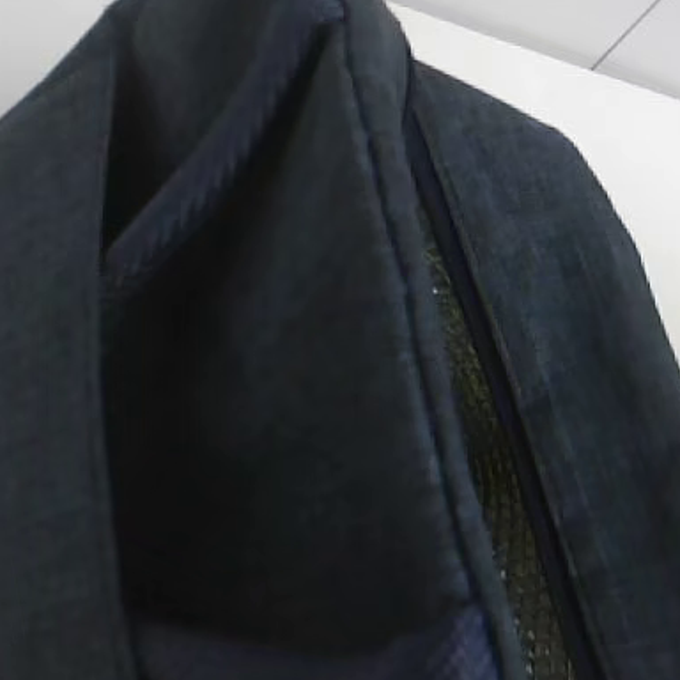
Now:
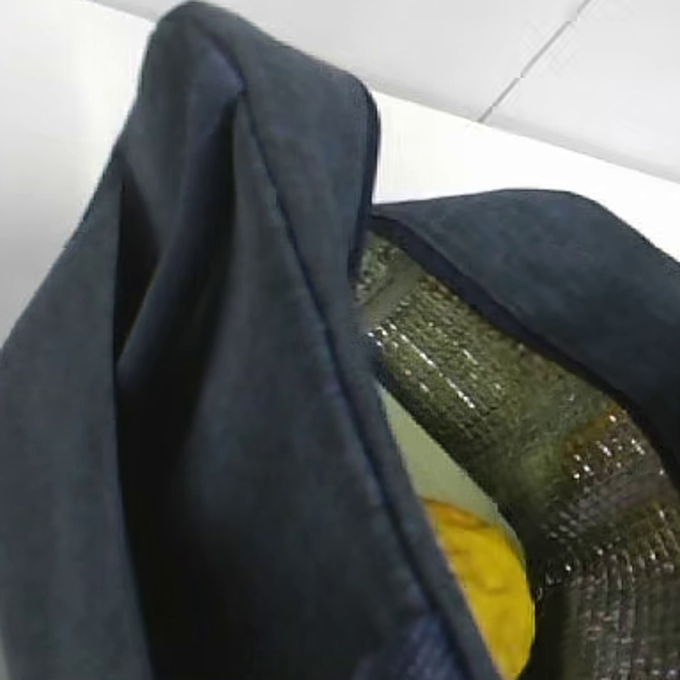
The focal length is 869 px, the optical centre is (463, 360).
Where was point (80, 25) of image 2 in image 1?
out of view
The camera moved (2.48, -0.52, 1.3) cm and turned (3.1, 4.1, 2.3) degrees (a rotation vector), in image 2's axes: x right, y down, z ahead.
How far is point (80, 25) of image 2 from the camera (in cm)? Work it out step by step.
Same point in image 1: out of view, so can't triangulate
Depth ≈ 41.7 cm
